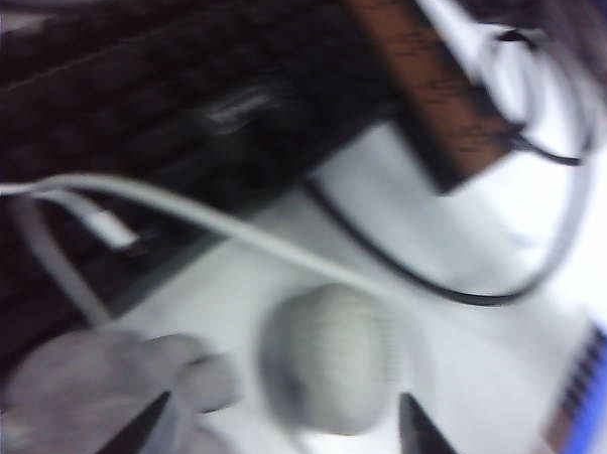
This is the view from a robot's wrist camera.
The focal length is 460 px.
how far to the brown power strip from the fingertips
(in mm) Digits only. 279
